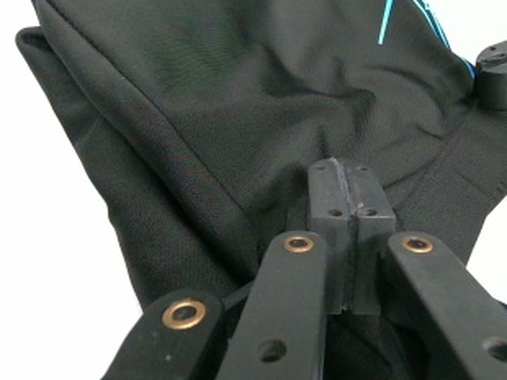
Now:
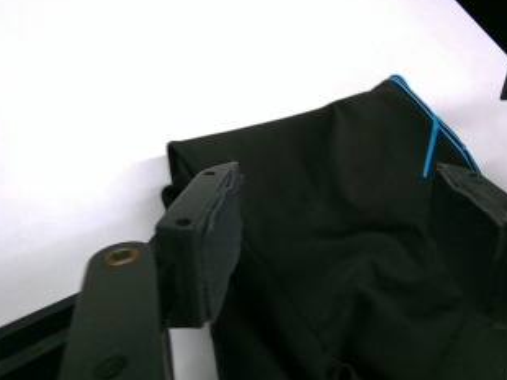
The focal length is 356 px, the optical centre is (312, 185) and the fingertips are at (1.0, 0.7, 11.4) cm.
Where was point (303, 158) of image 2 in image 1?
[229, 9]
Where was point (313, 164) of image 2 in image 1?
[243, 18]
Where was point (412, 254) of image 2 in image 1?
[364, 127]
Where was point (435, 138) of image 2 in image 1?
out of view
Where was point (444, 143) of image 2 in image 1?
[403, 2]
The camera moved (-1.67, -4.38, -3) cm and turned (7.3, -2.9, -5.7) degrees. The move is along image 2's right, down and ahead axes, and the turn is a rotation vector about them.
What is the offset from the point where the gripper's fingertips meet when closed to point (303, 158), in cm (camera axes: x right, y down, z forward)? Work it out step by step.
Same point in image 1: (229, 9)
Lens distortion: small
Corrected for the turn = (229, 9) rotated by (-7.3, 2.9, 5.7) degrees = (266, 58)
Shift in y = 58 - 158 = -100 px
Pixels from centre = 58 - 185 = -127 px
Depth = (focal length · move down - pixels from centre · move ahead) / shift = (356 · (-4.38) - (-127) · (-3)) / (-100) = (-1559.28 - 381) / (-100) = -1940.28 / (-100) = 19.4 cm
Right of the camera = (x - centre x) · depth / focal length = (303 - 312) · 19.4 / 356 = -0.5 cm
Down from the camera = (y - centre y) · depth / focal length = (158 - 185) · 19.4 / 356 = -1.5 cm
Offset = (right, down, depth) - fingertips = (-0.5, -1.5, 19.4) - (1.0, 0.7, 11.4) = (-1.5, -2.2, 8.0) cm
Is that point where the fingertips would close? no
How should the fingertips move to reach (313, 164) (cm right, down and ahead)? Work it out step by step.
Same point in image 1: (243, 18)
Lens distortion: small
Corrected for the turn = (243, 18) rotated by (-7.3, 2.9, 5.7) degrees = (278, 67)
Shift in y = 67 - 164 = -97 px
Pixels from centre = 67 - 185 = -118 px
Depth = (focal length · move down - pixels from centre · move ahead) / shift = (356 · (-4.38) - (-118) · (-3)) / (-97) = (-1559.28 - 354) / (-97) = -1913.28 / (-97) = 19.7 cm
Right of the camera = (x - centre x) · depth / focal length = (313 - 312) · 19.7 / 356 = 0.1 cm
Down from the camera = (y - centre y) · depth / focal length = (164 - 185) · 19.7 / 356 = -1.2 cm
Offset = (right, down, depth) - fingertips = (0.1, -1.2, 19.7) - (1.0, 0.7, 11.4) = (-0.9, -1.9, 8.3) cm
Is that point where the fingertips would close? no
